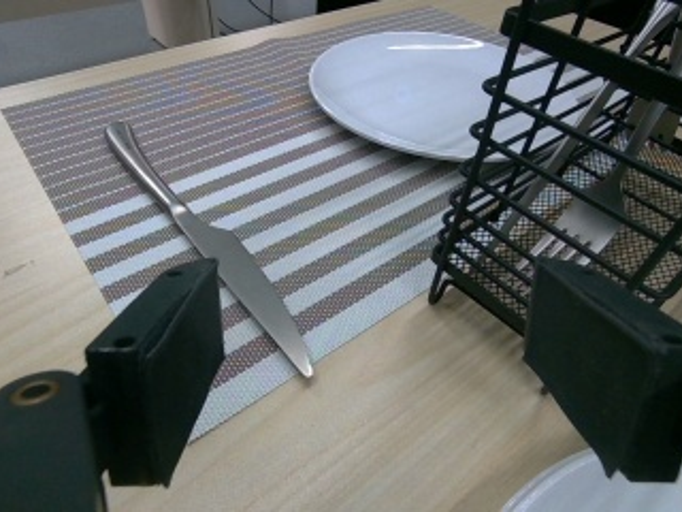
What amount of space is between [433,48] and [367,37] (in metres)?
0.060

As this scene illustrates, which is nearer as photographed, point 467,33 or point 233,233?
point 233,233

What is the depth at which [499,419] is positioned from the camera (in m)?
0.187

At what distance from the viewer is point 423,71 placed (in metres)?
0.391

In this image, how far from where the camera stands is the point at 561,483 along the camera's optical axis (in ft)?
0.490

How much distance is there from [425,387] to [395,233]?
3.70 inches

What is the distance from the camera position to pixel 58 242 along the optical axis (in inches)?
9.52

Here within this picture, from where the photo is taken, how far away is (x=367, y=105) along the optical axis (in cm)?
34.8

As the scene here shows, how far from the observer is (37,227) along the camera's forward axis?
24.8 centimetres

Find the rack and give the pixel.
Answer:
(638, 129)

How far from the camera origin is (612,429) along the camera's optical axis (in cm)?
7.3

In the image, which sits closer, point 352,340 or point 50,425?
point 50,425

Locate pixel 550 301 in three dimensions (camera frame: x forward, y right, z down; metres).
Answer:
(0.090, 0.041, 0.009)

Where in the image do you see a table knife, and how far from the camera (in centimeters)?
(212, 244), 23.8 centimeters

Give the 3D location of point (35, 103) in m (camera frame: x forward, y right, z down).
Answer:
(0.337, -0.225, -0.112)

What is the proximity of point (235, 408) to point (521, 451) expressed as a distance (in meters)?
0.113

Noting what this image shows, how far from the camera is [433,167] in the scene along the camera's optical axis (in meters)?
0.307

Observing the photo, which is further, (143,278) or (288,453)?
(143,278)

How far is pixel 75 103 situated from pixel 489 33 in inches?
15.65
